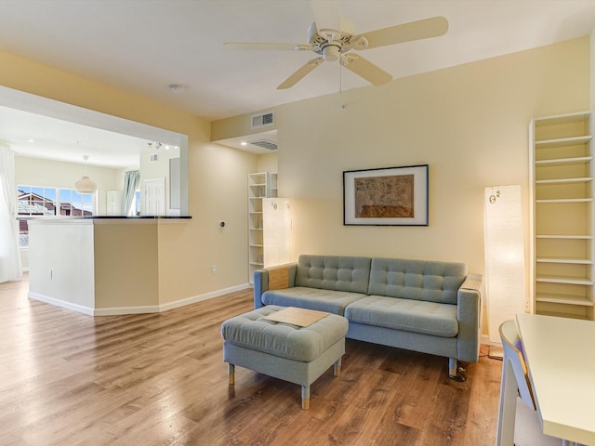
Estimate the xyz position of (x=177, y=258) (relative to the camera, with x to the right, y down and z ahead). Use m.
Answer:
(-1.74, 0.52, 4.71)

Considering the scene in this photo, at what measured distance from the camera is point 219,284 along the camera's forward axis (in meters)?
5.36

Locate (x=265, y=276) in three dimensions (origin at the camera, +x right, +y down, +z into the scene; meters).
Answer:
(-0.36, 0.60, 3.62)

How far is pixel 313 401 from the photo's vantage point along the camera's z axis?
224 centimetres

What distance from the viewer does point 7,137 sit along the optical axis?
239 inches

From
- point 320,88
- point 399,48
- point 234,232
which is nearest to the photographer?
point 399,48

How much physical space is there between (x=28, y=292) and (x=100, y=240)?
2.50 metres

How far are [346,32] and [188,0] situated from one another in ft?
4.06

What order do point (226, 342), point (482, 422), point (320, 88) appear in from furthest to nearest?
point (320, 88)
point (226, 342)
point (482, 422)

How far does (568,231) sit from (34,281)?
273 inches

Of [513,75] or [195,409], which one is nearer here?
[195,409]

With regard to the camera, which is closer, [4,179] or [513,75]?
[513,75]

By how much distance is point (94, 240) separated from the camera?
4145mm

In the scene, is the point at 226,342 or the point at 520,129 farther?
the point at 520,129

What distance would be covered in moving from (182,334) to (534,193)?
12.3ft

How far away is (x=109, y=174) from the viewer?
961 centimetres

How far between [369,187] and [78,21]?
3.14 metres

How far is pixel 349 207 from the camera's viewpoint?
4.04 metres

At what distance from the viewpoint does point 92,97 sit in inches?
147

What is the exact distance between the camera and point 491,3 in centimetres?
239

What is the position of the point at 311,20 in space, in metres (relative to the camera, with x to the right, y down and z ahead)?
(0.11, -1.61, 2.59)

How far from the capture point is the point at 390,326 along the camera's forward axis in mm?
2797

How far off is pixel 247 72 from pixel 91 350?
321 centimetres
